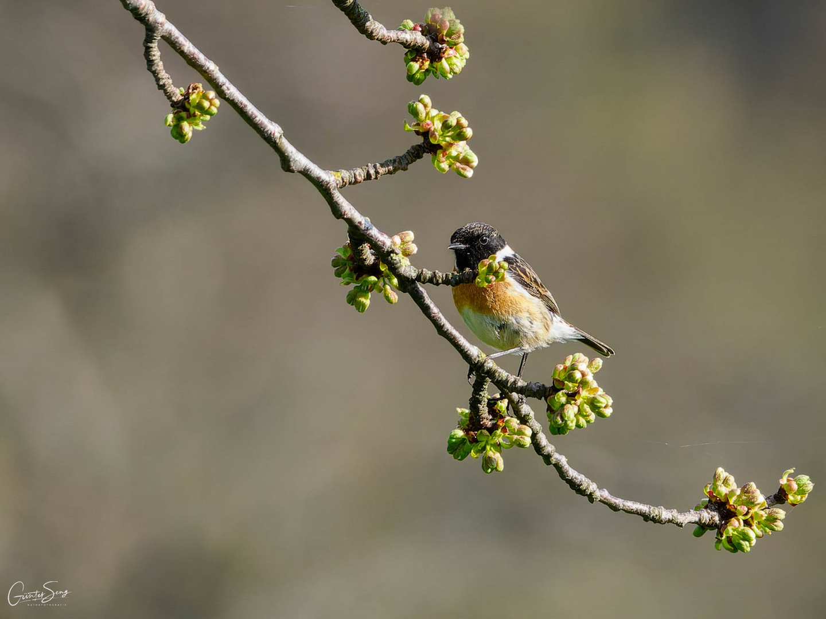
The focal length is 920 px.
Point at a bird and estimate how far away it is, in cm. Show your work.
Pixel: (509, 299)
Endpoints: (451, 236), (604, 355)
Size in pixels = sqrt((604 - 451)^2 + (355 - 236)^2) = 194 px
Physical size ≈ 12.1 cm
Distance = focal length * physical size / size in pixels = 920 * 12.1 / 194 = 57.4 cm
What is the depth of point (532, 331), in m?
0.584
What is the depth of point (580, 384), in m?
0.377
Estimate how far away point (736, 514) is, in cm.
42.6
